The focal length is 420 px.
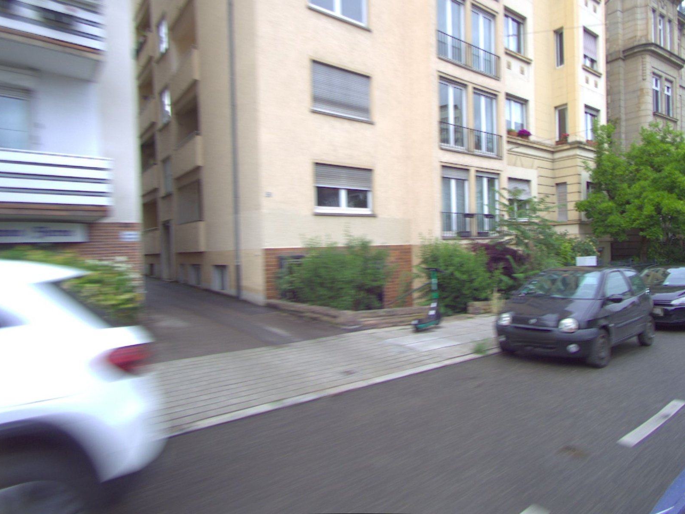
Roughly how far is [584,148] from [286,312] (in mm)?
16304

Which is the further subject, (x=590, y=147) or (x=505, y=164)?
(x=590, y=147)

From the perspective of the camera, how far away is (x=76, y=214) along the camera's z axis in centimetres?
774

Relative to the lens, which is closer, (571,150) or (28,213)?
(28,213)

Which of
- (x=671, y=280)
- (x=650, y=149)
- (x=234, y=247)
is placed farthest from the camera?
(x=650, y=149)

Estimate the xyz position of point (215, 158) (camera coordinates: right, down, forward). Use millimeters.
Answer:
(-4010, -3012, 13648)

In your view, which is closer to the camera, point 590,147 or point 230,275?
point 230,275

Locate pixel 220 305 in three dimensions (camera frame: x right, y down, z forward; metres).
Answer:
(-3.27, 1.25, 11.63)

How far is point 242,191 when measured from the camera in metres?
12.1

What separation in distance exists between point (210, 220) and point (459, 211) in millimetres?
8336

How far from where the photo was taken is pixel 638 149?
18.0m

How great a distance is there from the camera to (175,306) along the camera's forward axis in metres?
11.5

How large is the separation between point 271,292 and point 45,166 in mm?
5557

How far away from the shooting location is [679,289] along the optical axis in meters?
9.00

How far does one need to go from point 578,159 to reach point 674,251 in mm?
8468

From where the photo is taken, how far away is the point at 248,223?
11901 millimetres

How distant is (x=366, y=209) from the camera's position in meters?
13.3

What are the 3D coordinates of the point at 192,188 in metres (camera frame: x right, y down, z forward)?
(-6.07, -2.68, 17.44)

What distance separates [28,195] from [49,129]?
1.79 meters

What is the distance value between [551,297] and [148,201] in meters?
19.7

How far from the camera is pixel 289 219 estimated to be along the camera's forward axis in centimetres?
1170

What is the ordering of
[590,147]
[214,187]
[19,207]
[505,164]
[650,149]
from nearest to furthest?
[19,207], [214,187], [505,164], [650,149], [590,147]

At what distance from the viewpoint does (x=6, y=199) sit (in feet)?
23.6
